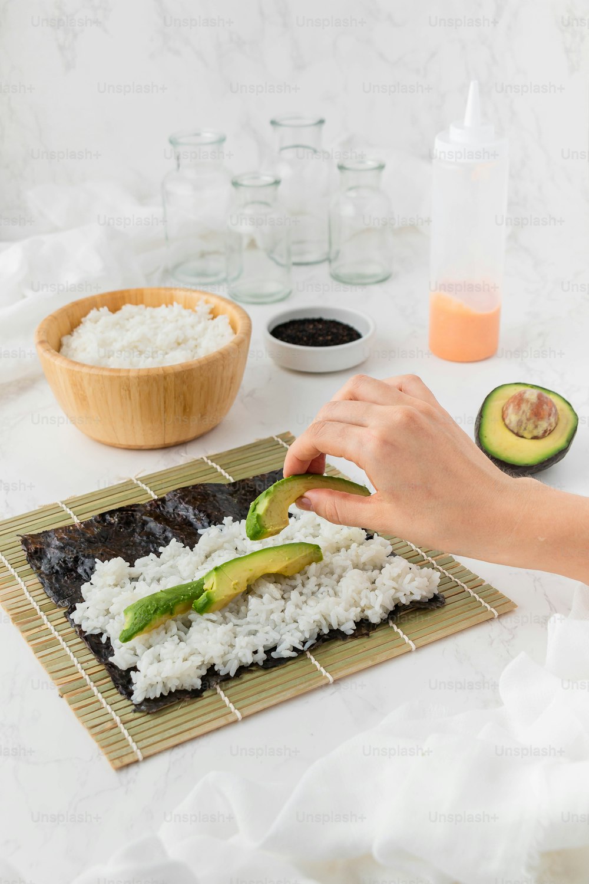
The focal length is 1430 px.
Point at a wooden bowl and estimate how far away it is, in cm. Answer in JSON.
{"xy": [146, 389], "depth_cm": 94.2}
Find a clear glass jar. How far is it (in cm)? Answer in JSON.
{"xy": [197, 208], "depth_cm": 126.5}
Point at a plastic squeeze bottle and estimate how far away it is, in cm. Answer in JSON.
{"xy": [466, 237], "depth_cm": 107.9}
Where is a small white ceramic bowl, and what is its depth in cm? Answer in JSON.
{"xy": [320, 353], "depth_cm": 107.8}
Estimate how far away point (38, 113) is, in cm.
131.3
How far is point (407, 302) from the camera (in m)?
1.228
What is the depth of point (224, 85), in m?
1.335
